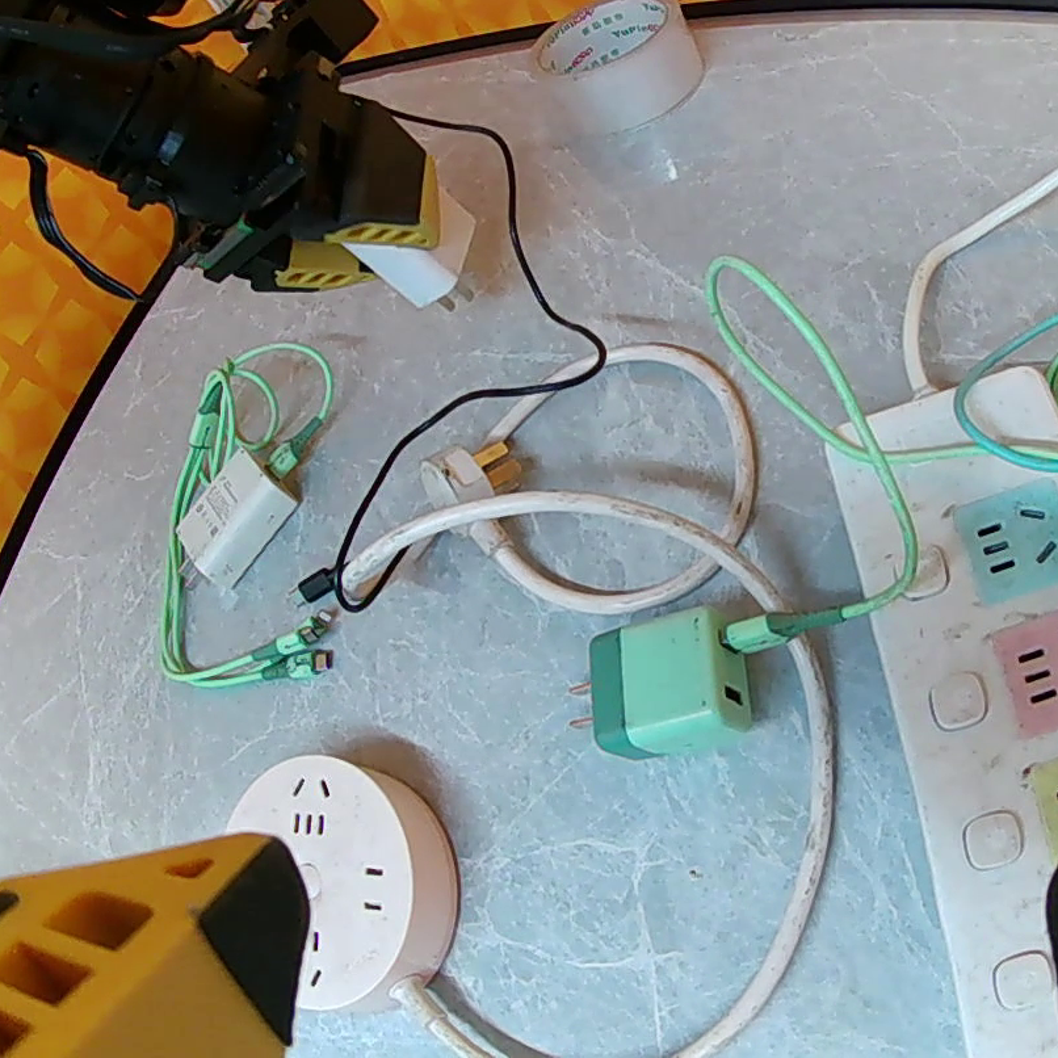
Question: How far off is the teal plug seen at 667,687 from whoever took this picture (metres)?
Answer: 0.263

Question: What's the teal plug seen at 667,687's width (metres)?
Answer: 0.050

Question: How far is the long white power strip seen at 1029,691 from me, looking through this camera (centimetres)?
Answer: 22.0

